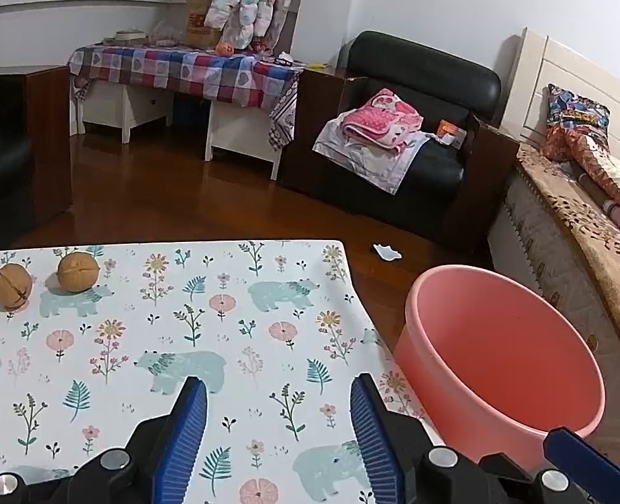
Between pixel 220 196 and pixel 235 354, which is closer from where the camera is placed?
pixel 235 354

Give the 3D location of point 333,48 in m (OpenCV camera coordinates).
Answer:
(0.145, -1.119, 1.931)

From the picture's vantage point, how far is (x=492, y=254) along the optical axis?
1.389 metres

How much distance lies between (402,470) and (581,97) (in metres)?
2.182

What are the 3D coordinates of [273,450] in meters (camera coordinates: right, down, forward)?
(-0.022, 0.123, 0.221)

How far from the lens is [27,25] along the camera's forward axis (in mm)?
1254

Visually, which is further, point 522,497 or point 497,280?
point 497,280

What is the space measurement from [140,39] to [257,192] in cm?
125.0

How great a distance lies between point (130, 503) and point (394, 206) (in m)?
1.570

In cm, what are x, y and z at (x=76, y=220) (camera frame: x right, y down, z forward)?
(-83.9, -13.3, 122.9)

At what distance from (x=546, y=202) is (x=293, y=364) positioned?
3.453ft

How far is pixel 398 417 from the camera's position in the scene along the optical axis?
0.094 metres

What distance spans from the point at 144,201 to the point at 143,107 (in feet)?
2.733

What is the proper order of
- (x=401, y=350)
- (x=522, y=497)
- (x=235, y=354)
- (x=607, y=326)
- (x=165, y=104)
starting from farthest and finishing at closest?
(x=165, y=104), (x=607, y=326), (x=401, y=350), (x=235, y=354), (x=522, y=497)

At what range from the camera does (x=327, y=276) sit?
0.376 meters

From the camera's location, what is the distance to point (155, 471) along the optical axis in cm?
6.8

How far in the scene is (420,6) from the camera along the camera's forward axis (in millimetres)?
1755

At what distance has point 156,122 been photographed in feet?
7.066

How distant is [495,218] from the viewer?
1.474 metres

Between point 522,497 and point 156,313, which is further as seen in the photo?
point 156,313

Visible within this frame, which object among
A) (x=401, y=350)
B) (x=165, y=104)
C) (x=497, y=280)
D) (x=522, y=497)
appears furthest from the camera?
(x=165, y=104)

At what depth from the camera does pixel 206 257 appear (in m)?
0.356

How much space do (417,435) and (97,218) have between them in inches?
56.17
